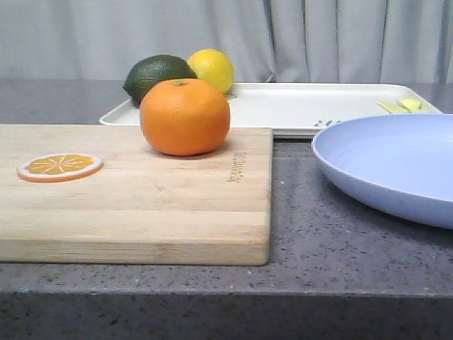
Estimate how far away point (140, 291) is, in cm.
24.4
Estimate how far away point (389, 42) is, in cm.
80.0
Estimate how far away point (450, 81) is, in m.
0.828
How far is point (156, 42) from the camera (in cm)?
81.0
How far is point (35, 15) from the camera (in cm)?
79.1
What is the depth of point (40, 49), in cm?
81.4
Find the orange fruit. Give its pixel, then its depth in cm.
(180, 117), 36.2 cm
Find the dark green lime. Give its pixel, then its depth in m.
(149, 71), 0.584 m
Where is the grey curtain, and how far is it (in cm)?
(268, 33), 79.9 cm
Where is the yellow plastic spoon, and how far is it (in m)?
(410, 104), 0.601 m
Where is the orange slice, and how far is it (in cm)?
(37, 173), 33.4 cm
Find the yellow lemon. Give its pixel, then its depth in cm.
(210, 66), 63.8 cm
